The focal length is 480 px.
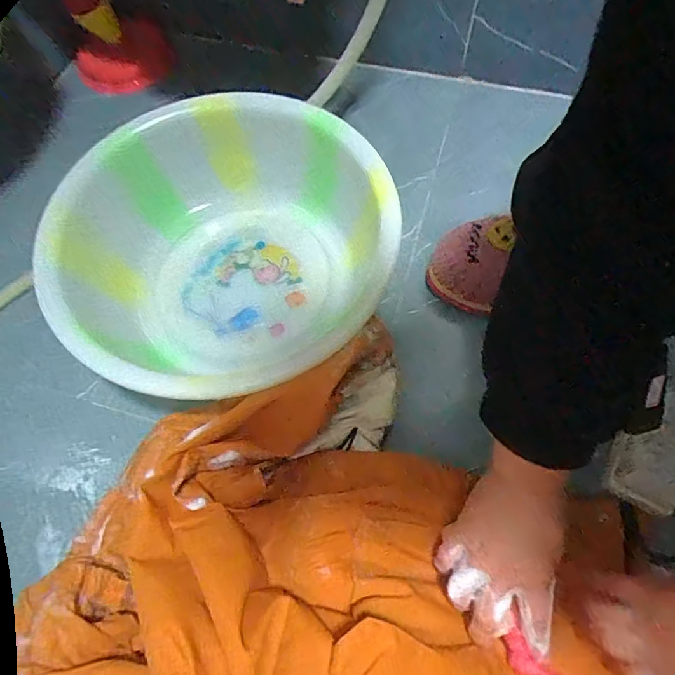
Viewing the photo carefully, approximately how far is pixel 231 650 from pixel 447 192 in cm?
54.5

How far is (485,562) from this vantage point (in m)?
0.39

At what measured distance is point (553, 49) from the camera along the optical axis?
66.5cm

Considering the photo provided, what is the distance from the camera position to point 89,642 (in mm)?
384

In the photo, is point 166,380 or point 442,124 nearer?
point 166,380

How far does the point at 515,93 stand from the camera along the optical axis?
2.308 ft

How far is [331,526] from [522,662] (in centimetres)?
18.6

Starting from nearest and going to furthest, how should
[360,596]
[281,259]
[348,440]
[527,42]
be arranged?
[360,596] < [348,440] < [281,259] < [527,42]

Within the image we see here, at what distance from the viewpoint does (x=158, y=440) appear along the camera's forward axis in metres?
0.47

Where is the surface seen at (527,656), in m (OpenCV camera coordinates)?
(0.154, 0.258, 0.391)

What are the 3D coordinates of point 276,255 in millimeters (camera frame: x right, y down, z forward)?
(-74, -99, 586)

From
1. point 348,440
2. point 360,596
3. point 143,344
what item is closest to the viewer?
point 360,596

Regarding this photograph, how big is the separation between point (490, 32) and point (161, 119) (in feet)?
1.45

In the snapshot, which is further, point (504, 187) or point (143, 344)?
point (504, 187)

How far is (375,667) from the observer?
0.31 meters

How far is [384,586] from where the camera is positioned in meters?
0.39

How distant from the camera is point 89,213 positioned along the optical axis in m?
0.53

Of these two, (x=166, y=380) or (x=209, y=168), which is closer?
(x=166, y=380)

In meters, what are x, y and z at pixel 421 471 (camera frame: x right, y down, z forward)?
(0.075, 0.120, 0.436)

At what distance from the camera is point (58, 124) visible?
0.76m

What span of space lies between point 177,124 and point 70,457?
0.40 m

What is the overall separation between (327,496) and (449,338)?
0.778 feet

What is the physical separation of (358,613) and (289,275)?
1.182ft
